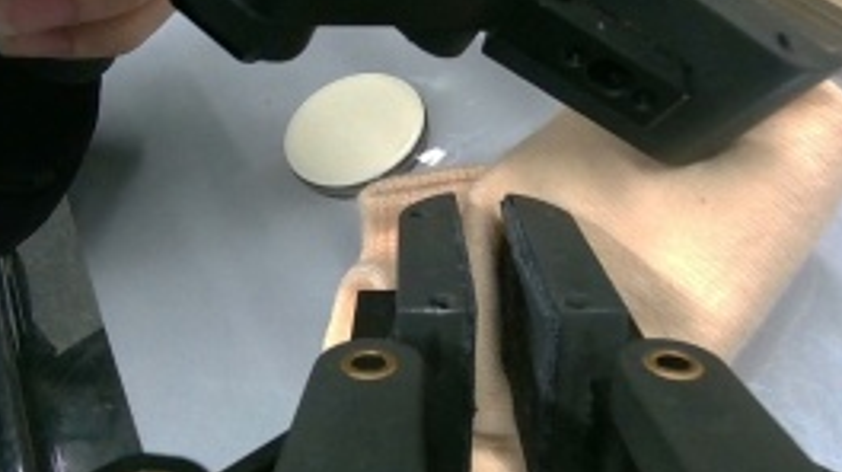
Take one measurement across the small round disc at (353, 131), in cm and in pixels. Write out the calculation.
Physical size ≈ 3.6 cm
Opposite edges: (288, 163), (423, 99)
Apparent size = √((423 − 288)² + (163 − 99)²) = 149 px
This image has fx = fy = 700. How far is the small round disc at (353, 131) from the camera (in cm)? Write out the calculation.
Depth = focal length × physical size / apparent size = 700 × 3.6 / 149 = 16.9 cm
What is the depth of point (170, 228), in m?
0.169
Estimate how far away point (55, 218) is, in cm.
18.0
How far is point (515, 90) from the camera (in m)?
0.168
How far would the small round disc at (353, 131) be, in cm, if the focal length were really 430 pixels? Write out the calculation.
Depth = focal length × physical size / apparent size = 430 × 3.6 / 149 = 10.4 cm
